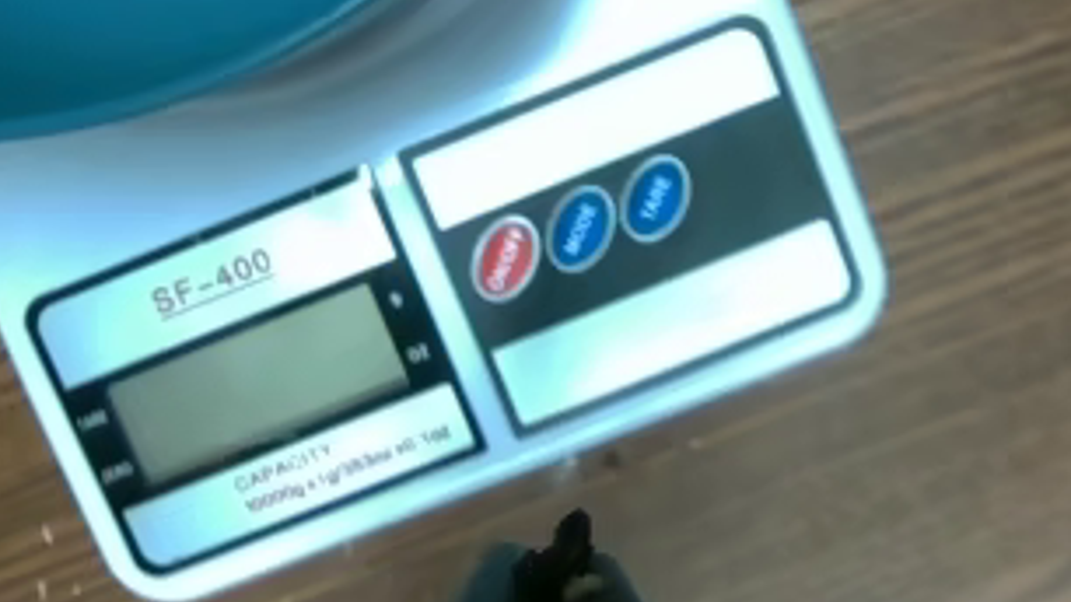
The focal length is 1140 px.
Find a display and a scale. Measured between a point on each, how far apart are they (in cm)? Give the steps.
Display: at (246, 390), depth ≈ 20.4 cm
Scale: at (362, 281), depth ≈ 20.2 cm
Difference in the image plane ≈ 2.9 cm
Depth difference = 20.4 − 20.2 = 0.2 cm
Distance = √(difference in the image plane² + depth difference²) = √(2.9² + 0.2²) = 2.9 cm
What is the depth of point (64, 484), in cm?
22.3
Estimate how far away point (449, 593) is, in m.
0.220
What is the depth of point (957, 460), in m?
0.218
